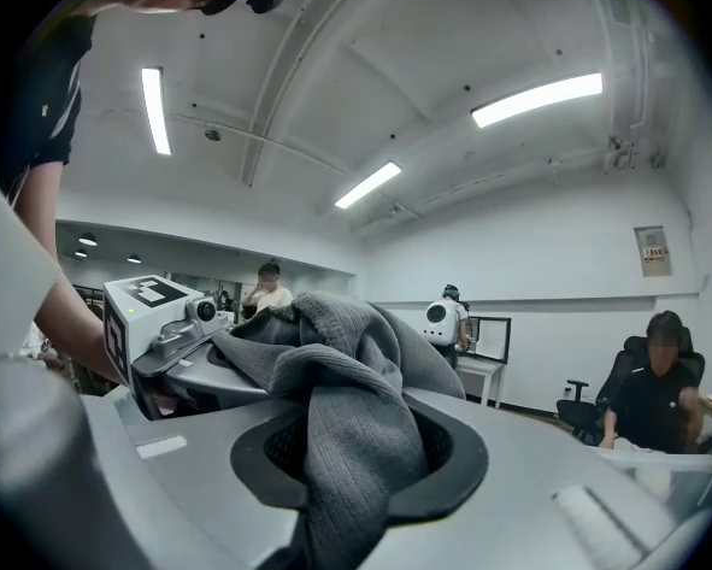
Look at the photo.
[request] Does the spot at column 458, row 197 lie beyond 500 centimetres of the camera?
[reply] No.
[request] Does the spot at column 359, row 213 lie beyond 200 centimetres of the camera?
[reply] Yes.
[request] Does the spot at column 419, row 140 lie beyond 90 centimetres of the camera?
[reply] Yes.
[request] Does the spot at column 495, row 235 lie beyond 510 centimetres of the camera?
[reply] No.
